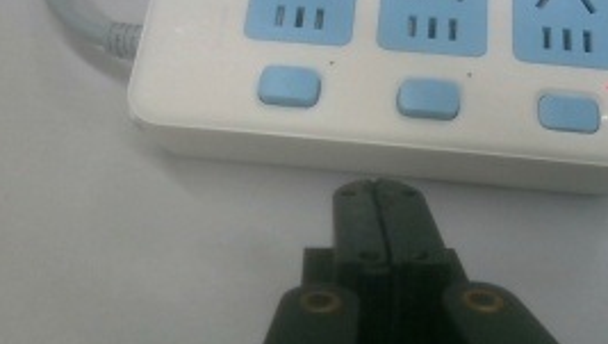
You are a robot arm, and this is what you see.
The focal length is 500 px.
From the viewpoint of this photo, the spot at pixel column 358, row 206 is 105 millimeters away.
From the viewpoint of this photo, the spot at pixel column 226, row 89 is 152 millimeters away.
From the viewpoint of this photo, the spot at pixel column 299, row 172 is 173 millimeters away.
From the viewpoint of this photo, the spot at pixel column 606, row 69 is 145 millimeters away.
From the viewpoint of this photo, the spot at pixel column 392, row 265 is 80 millimeters away.
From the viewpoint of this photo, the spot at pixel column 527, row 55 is 148 millimeters away.
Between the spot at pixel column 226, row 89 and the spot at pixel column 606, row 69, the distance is 115 millimeters.
